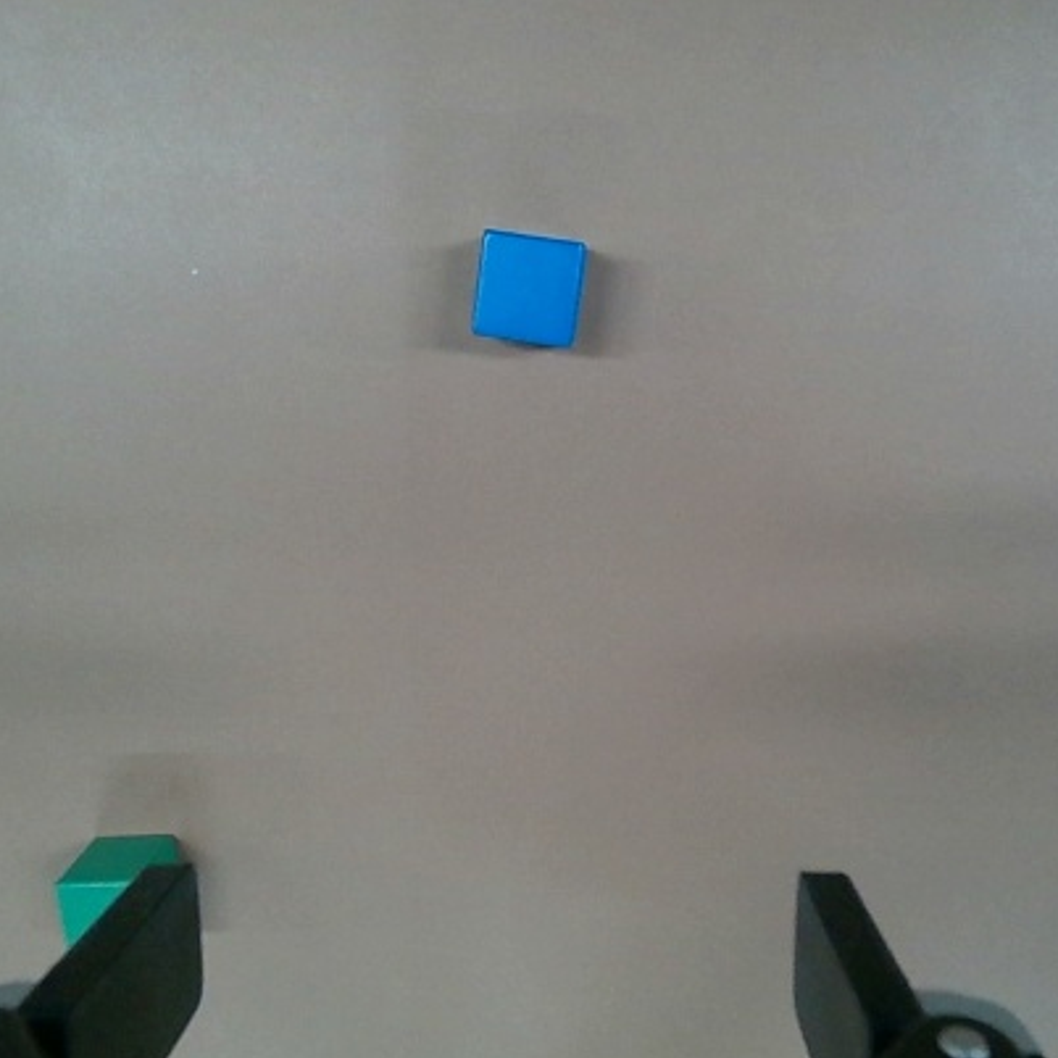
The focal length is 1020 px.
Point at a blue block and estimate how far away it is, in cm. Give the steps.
Position in the image: (530, 275)
Edge pixels: (476, 282), (580, 297)
Size in pixels = √((580 - 476)² + (297 - 282)²) = 105 px
True size ≈ 5.0 cm
Distance from the camera = focal length · true size / size in pixels = 1020 · 5.0 / 105 = 48.6 cm
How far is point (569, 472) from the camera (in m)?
0.555
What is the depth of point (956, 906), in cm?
61.8
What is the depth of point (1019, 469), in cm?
55.4
